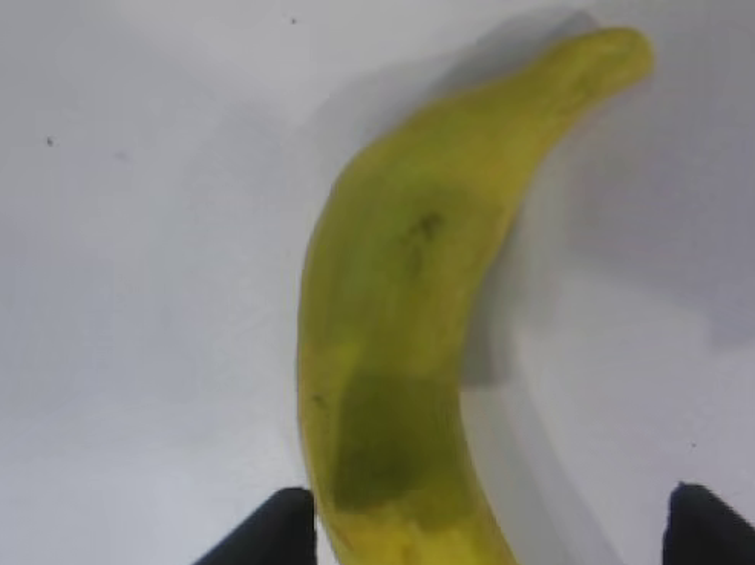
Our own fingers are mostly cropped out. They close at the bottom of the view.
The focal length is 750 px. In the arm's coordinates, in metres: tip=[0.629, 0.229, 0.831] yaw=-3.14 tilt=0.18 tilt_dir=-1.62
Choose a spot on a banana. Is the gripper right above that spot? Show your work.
Banana: at (417, 218)
Spot straight below the gripper: (487, 472)
Gap right in the picture ≈ -0.013 m
Gap up in the picture ≈ 0.051 m
Picture right, in the arm's axes = (cos(yaw), sin(yaw)) = (cos(-3.14), sin(-3.14)) = (-1.000, -0.002)
Picture up, in the arm's axes = (-sin(yaw), cos(yaw)) = (0.002, -1.000)
Move = gap right × picture right + gap up × picture up = -0.013 × (-1.000, -0.002) + 0.051 × (0.002, -1.000) = (0.013, -0.051) m
New position = tip + move = (0.629, 0.229) + (0.013, -0.051) = (0.642, 0.178) m
Length of the move = √(0.013² + (-0.051)²) = 0.053 m
Lined up (within 0.02 m)? 0.053 ≥ 0.02, so no
